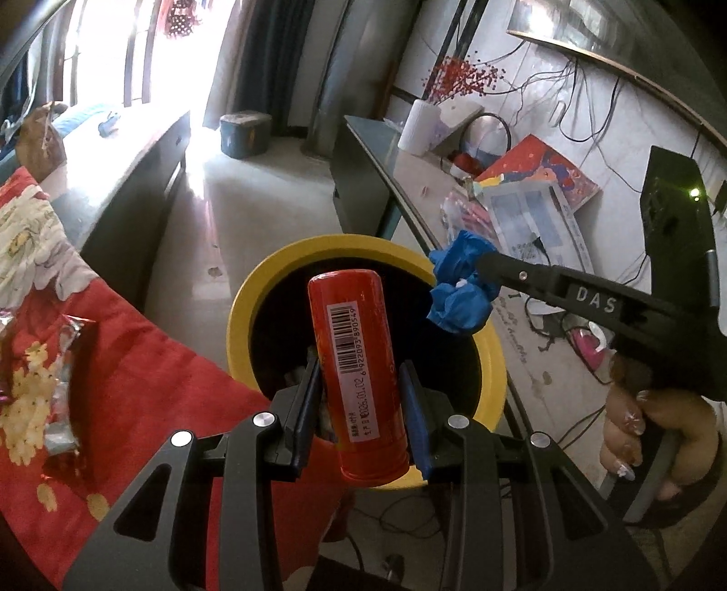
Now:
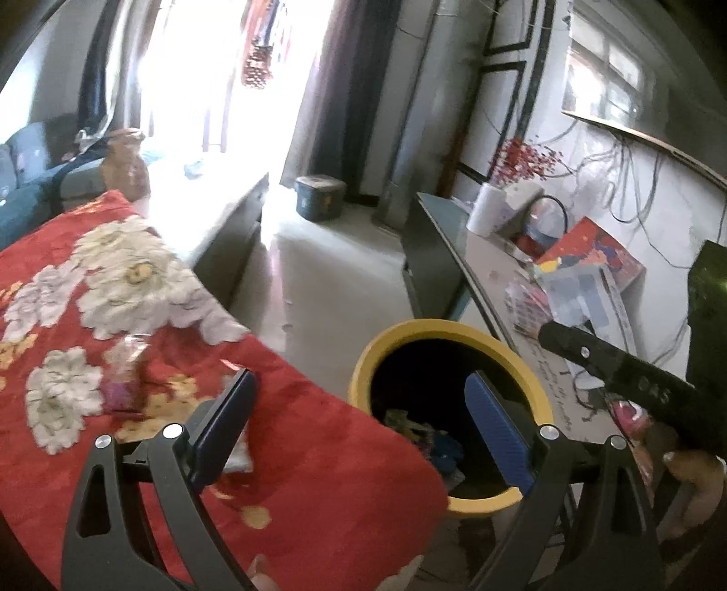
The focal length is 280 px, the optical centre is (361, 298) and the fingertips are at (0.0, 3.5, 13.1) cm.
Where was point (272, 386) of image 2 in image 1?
[107, 339]
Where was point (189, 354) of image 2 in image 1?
[45, 317]
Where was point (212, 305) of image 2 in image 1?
[68, 255]
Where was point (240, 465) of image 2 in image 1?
[69, 444]
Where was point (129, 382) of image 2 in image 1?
out of view
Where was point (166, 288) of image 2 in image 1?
[36, 250]
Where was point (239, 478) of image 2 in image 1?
[73, 461]
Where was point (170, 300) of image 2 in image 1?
[35, 261]
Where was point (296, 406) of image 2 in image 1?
[129, 362]
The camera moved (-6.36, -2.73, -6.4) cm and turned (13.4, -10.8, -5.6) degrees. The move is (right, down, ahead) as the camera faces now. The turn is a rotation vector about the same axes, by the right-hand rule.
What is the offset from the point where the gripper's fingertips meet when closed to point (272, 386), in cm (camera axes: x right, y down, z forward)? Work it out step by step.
Match in image 1: (107, 339)
Lens distortion: too large to triangulate
Depth by eye ≈ 19.6 cm
Right of the camera ≈ -6.7 cm
Down from the camera ≈ 6.6 cm
From the fingertips = (right, down, depth) - fingertips = (-6.7, 6.6, 19.6) - (0.0, 3.5, 13.1) = (-6.7, 3.1, 6.5) cm
If I closed now, would that point be between the fingertips? no
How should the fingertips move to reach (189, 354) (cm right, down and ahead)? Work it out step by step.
Match in image 1: (45, 317)
Lens distortion: too large to triangulate
Depth by eye ≈ 20.0 cm
Right of the camera ≈ -14.5 cm
Down from the camera ≈ 4.7 cm
From the fingertips = (right, down, depth) - fingertips = (-14.5, 4.7, 20.0) - (0.0, 3.5, 13.1) = (-14.5, 1.2, 6.9) cm
If I closed now, would that point be between the fingertips? no
